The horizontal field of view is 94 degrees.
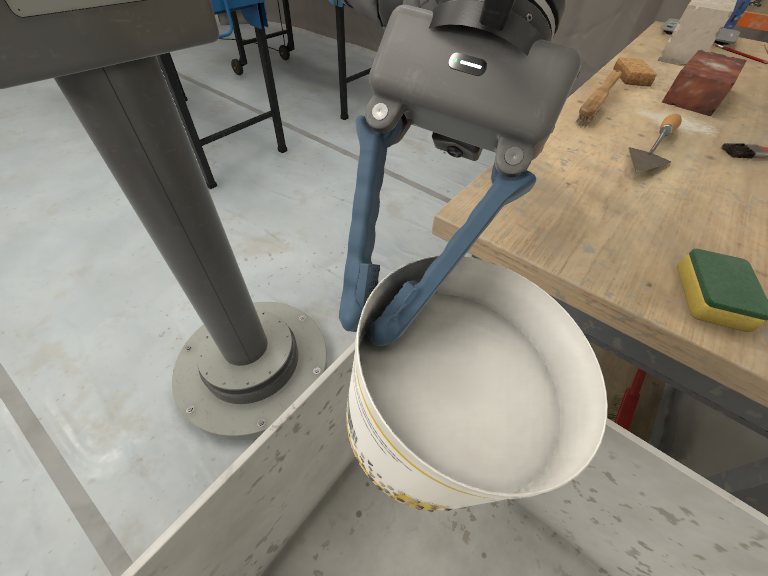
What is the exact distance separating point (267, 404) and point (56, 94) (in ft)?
10.613

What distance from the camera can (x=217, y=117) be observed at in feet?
8.544

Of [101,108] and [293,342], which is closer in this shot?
[101,108]

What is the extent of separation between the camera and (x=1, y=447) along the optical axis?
1124 mm

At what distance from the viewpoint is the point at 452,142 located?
0.738 feet

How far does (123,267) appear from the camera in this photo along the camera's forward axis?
1.630 metres

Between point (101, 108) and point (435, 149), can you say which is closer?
point (101, 108)

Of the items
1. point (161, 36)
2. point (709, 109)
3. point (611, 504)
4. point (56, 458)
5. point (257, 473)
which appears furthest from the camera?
point (56, 458)

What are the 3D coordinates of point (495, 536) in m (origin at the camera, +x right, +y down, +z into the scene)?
(0.176, 0.393, 0.564)

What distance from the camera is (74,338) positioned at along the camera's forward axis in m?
1.384

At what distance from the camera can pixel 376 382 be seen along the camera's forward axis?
0.662 ft

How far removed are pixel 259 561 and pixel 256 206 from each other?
175.9cm

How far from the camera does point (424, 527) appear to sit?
56.8 cm

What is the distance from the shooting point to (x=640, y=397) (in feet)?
3.451

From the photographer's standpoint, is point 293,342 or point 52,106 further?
point 52,106

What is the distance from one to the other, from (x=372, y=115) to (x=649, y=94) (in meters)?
0.989

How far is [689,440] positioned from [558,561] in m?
0.624

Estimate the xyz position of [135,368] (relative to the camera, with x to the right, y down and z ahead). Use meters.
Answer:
(-0.914, 0.296, 1.313)

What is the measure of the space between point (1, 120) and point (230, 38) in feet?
7.258

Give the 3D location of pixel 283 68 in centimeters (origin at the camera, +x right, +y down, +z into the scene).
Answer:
(-92.1, -201.1, 326.9)

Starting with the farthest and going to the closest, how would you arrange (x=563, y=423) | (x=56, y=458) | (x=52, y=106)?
(x=52, y=106)
(x=56, y=458)
(x=563, y=423)

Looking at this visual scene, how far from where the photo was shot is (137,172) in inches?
25.11
